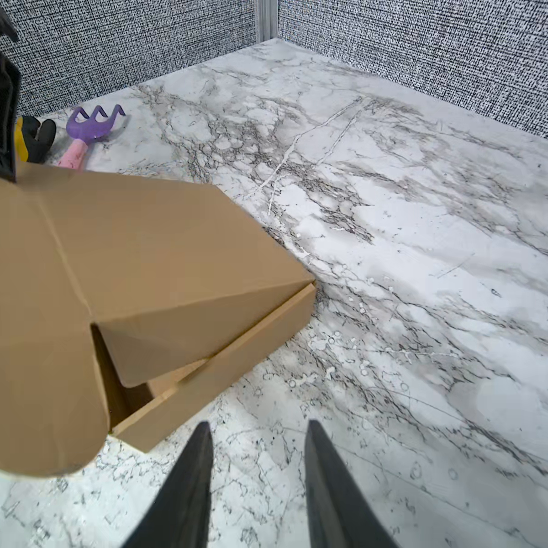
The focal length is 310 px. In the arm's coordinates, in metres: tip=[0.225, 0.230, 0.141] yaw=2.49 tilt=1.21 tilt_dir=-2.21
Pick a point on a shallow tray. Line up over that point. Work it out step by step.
Shallow tray: pixel (223, 361)
Spot straight below the gripper: (266, 500)
Error right in the picture ≈ -0.025 m
Error up in the picture ≈ 0.061 m
Picture right, in the arm's axes = (cos(yaw), sin(yaw)) = (cos(2.49), sin(2.49)) = (-0.795, 0.606)
Picture up, in the arm's axes = (-sin(yaw), cos(yaw)) = (-0.606, -0.795)
Move = error right × picture right + error up × picture up = -0.025 × (-0.795, 0.606) + 0.061 × (-0.606, -0.795) = (-0.017, -0.064) m
Goal = tip + move = (0.225, 0.230) + (-0.017, -0.064) = (0.208, 0.166) m
Length of the move = √((-0.017)² + (-0.064)²) = 0.066 m
Lined up already (within 0.02 m)? 0.066 ≥ 0.02, so no
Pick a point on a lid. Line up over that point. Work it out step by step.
Lid: pixel (128, 227)
Spot straight below the gripper: (266, 500)
Error right in the picture ≈ -0.080 m
Error up in the picture ≈ 0.116 m
Picture right, in the arm's axes = (cos(yaw), sin(yaw)) = (cos(2.49), sin(2.49)) = (-0.795, 0.606)
Picture up, in the arm's axes = (-sin(yaw), cos(yaw)) = (-0.606, -0.795)
Move = error right × picture right + error up × picture up = -0.080 × (-0.795, 0.606) + 0.116 × (-0.606, -0.795) = (-0.007, -0.141) m
Goal = tip + move = (0.225, 0.230) + (-0.007, -0.141) = (0.218, 0.089) m
Length of the move = √((-0.007)² + (-0.141)²) = 0.141 m
Lined up already (within 0.02 m)? 0.141 ≥ 0.02, so no
